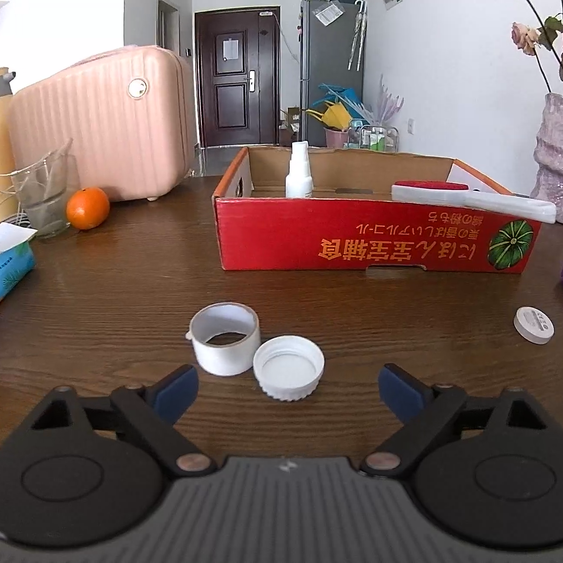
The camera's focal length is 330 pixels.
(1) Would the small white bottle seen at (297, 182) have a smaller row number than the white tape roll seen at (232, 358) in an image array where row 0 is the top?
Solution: yes
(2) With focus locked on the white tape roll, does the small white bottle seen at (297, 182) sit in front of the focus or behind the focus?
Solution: behind the focus
